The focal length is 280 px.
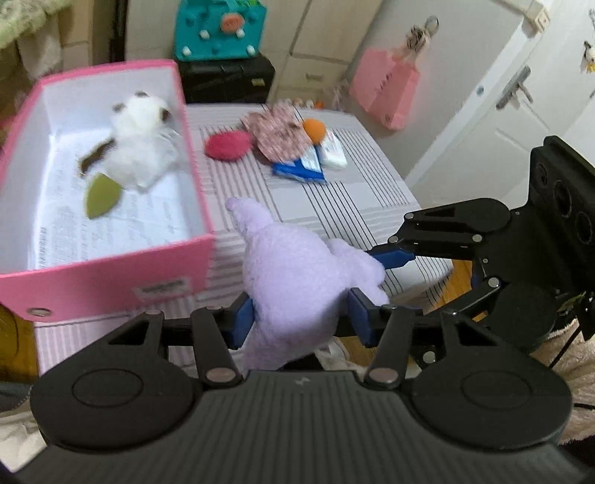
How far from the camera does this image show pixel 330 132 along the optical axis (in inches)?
18.45

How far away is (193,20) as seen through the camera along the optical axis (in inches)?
24.49

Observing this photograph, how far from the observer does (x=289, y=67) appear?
1.126 m

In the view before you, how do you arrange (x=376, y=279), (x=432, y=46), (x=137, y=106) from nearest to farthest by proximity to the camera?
(x=376, y=279)
(x=137, y=106)
(x=432, y=46)

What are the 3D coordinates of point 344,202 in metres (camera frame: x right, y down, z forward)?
(0.065, -0.041, 0.414)

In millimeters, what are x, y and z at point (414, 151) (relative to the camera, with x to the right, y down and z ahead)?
(442, -304, 988)

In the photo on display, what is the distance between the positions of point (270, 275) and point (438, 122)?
97.3 cm

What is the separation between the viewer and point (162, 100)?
31.7 cm

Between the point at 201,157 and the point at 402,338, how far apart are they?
1.194 ft

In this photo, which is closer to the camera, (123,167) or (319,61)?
(123,167)

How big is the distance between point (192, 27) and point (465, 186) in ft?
4.490

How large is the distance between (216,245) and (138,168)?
12.7 cm

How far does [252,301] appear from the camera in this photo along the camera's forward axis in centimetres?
14.1

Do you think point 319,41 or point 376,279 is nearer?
point 376,279

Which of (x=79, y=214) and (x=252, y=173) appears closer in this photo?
(x=79, y=214)

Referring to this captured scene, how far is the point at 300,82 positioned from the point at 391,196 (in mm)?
1014

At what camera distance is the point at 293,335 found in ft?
0.441

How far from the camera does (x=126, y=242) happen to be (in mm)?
257

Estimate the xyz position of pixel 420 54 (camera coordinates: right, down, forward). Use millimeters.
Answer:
(456, -670, 836)

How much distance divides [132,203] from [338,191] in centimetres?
29.4

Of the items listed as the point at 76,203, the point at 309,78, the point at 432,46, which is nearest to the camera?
the point at 76,203

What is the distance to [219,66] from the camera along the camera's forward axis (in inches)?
31.05

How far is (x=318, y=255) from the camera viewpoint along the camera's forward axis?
15.4 cm
